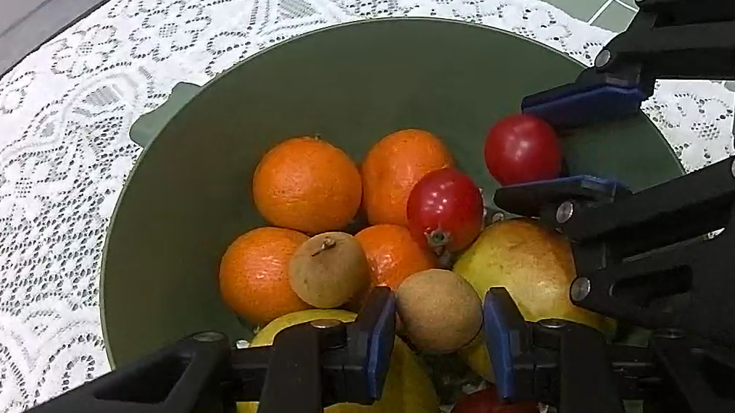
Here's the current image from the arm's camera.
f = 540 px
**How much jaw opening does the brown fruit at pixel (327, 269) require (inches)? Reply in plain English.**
1.1in, roughly.

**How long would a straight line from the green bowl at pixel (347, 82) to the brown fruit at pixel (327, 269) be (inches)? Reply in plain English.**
Just about 3.4in.

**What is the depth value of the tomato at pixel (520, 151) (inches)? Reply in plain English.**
I'd say 7.8in.

